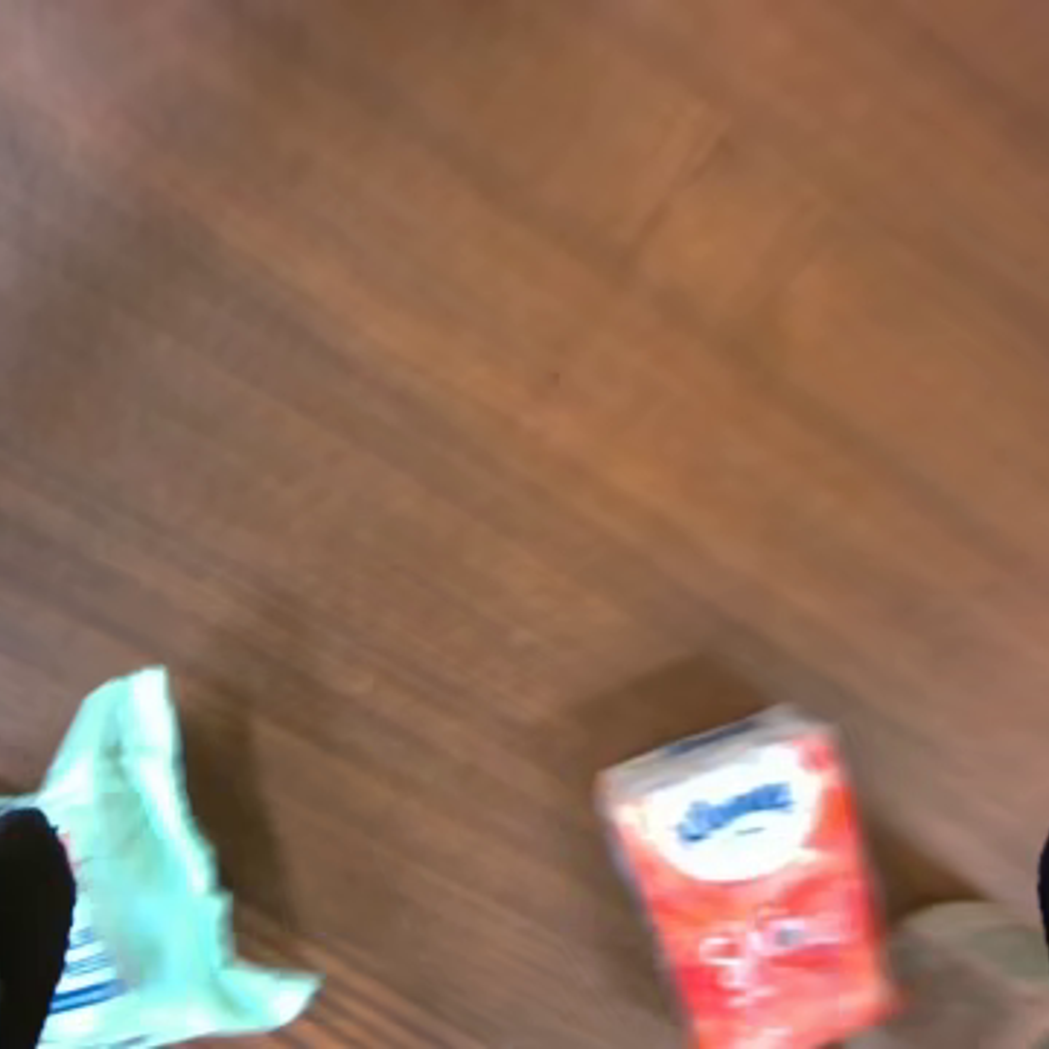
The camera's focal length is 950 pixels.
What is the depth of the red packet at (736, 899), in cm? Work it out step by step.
Actual span ≈ 5.1 cm
Edge pixels: (654, 929), (862, 853)
Span in the image = sqrt((862 - 654)^2 + (929 - 853)^2) = 221 px
Distance = focal length * actual span / span in the image = 950 * 5.1 / 221 = 21.9 cm
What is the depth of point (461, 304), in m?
0.230
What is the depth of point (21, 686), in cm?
20.8
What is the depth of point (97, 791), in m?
0.185
